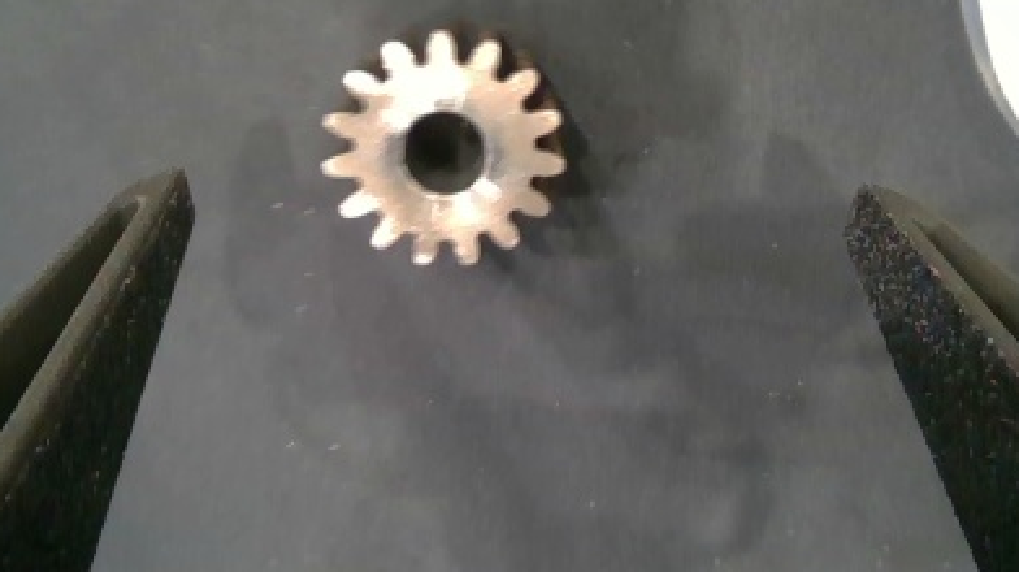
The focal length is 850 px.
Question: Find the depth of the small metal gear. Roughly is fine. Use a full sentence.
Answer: The picture puts the small metal gear at a depth of 16 centimeters.

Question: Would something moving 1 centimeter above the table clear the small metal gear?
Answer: no

